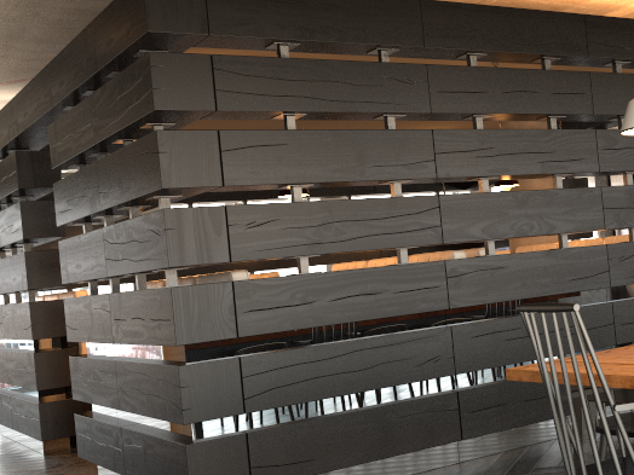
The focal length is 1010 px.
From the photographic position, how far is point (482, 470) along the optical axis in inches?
223

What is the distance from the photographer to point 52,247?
10980 millimetres

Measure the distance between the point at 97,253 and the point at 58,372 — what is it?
2397 mm

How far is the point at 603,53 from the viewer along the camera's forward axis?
21.5 feet

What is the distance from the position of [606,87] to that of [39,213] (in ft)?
15.0

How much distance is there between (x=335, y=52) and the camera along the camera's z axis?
6082 millimetres

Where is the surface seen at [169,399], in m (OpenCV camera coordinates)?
(-0.68, 0.81, 5.56)

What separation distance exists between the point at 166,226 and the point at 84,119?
5.25ft

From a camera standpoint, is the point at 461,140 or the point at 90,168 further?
the point at 90,168

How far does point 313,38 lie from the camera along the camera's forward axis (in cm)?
577

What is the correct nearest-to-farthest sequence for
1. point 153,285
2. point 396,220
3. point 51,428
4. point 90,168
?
point 396,220, point 90,168, point 153,285, point 51,428

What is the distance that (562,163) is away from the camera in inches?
250

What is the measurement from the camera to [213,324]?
5466 mm

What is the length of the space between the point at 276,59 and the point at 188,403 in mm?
1817

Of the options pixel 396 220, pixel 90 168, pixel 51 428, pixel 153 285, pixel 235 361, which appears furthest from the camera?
pixel 51 428

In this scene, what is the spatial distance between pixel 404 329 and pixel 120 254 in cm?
160

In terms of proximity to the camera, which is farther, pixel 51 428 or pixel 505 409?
pixel 51 428

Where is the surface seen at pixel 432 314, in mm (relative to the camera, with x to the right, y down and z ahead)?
(655, 453, 5990)

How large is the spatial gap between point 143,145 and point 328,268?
11397 millimetres

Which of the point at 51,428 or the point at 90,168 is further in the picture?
the point at 51,428

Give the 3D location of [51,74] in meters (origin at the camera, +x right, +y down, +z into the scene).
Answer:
(-1.62, -1.06, 7.46)

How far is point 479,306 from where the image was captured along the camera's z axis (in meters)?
6.12

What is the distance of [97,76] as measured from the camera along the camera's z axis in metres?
6.53
